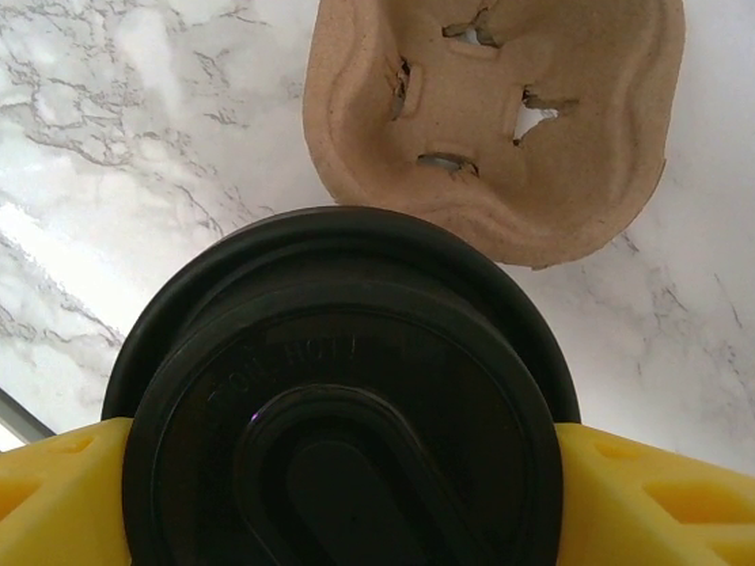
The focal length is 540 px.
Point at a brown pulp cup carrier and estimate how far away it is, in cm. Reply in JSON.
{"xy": [458, 22], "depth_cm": 18.7}
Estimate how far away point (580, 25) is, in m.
0.17
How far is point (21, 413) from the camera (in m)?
0.21
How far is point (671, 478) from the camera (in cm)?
7.0
